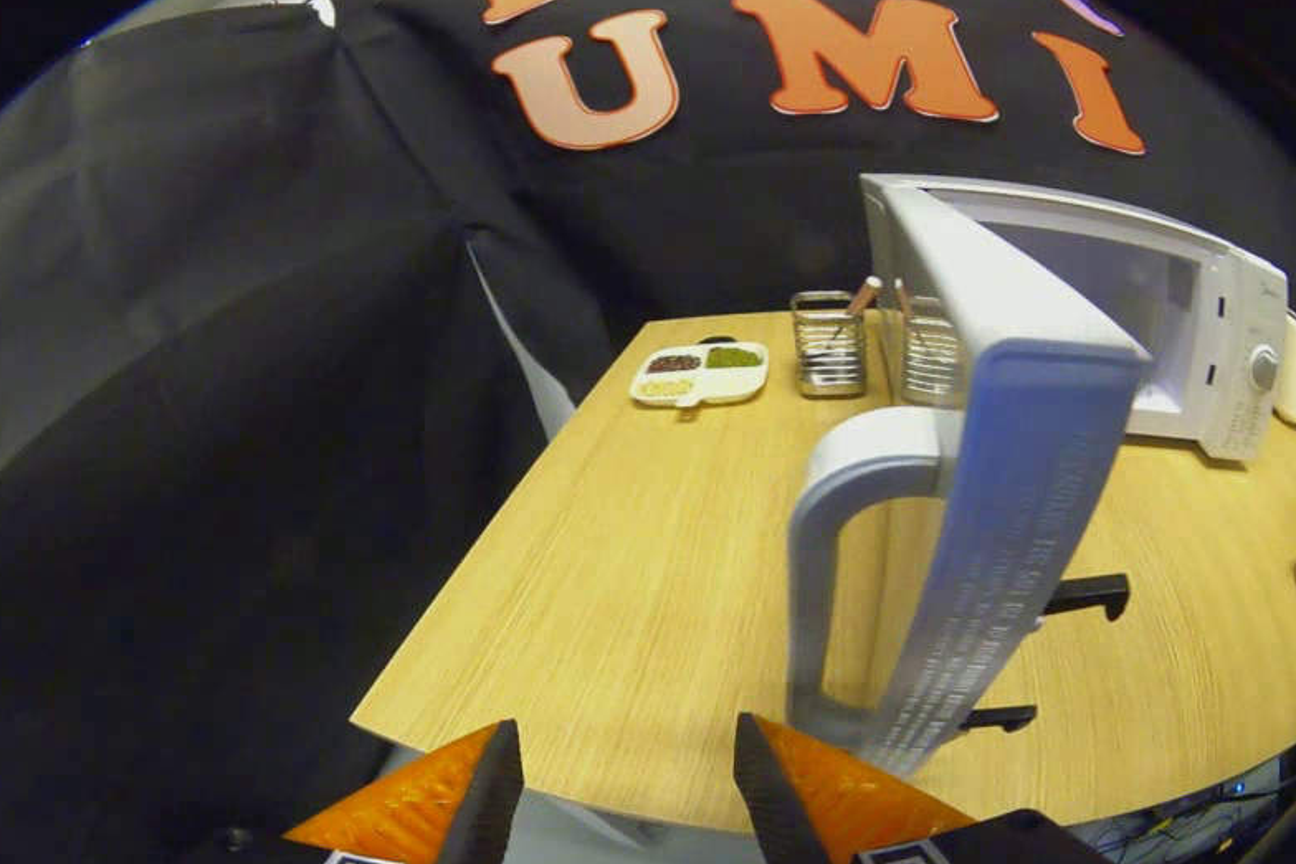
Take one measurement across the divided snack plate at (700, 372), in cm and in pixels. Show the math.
Actual size ≈ 16.3 cm
Edge pixels: (632, 383), (768, 366)
Size in pixels = √((768 - 632)² + (383 - 366)²) = 137 px
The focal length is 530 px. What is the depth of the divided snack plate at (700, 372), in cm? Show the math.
Depth = focal length · actual size / size in pixels = 530 · 16.3 / 137 = 63.1 cm
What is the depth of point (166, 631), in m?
0.44
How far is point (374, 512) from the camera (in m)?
0.76
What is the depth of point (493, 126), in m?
0.72
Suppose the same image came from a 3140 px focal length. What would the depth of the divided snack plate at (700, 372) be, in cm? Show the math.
Depth = focal length · actual size / size in pixels = 3140 · 16.3 / 137 = 373.6 cm
